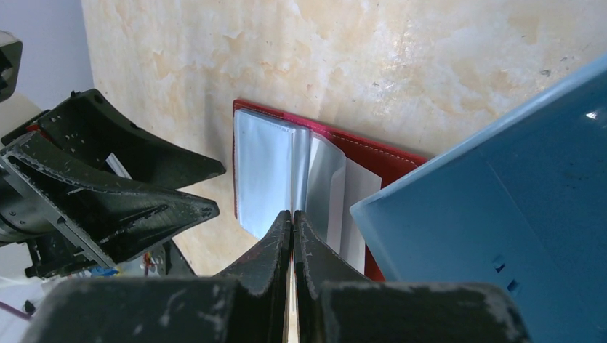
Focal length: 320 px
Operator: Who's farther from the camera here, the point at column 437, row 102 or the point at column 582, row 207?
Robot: The point at column 437, row 102.
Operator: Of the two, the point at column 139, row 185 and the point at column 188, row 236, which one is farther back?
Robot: The point at column 188, row 236.
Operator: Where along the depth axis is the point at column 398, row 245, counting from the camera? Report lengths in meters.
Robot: Approximately 0.074 metres.
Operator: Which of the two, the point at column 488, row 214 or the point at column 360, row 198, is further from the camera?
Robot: The point at column 360, row 198.
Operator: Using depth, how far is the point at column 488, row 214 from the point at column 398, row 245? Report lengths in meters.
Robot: Approximately 0.046 metres.
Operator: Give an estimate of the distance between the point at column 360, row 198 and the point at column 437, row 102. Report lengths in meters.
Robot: Approximately 0.062 metres.
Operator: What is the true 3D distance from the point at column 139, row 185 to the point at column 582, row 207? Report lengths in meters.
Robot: Approximately 0.220 metres.
